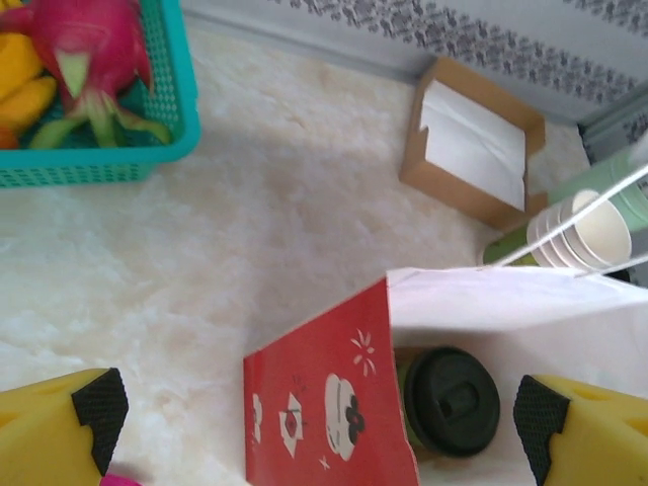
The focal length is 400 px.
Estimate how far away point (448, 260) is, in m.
0.53
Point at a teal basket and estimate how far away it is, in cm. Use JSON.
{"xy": [172, 101], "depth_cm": 35.6}
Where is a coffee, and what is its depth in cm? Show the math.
Pixel: (451, 400)
Endpoints: (451, 347), (451, 456)
Size in pixels = 456 - 347 = 109 px
Actual size: about 8.4 cm
Depth = focal length * actual size / size in pixels = 400 * 8.4 / 109 = 30.8 cm
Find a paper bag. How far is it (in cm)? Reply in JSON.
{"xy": [486, 304], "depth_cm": 26.8}
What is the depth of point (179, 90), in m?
0.34
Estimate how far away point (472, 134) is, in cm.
60.8
